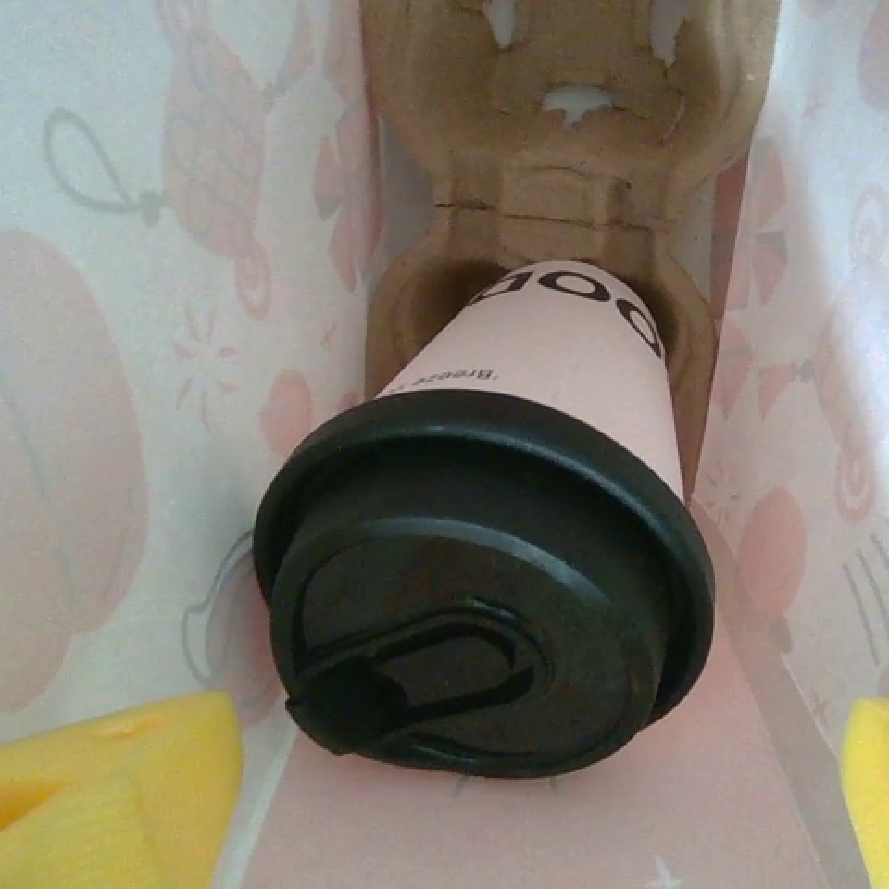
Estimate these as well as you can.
- If you crop this photo from the top edge downward, is the takeout coffee seen at <491, 575> the last of the two to be cut away, compared with the brown cardboard carrier seen at <558, 112>?
- Yes.
- Working up from the photo's lower edge, would the brown cardboard carrier seen at <558, 112> be met sooner than the takeout coffee seen at <491, 575>?
- No.
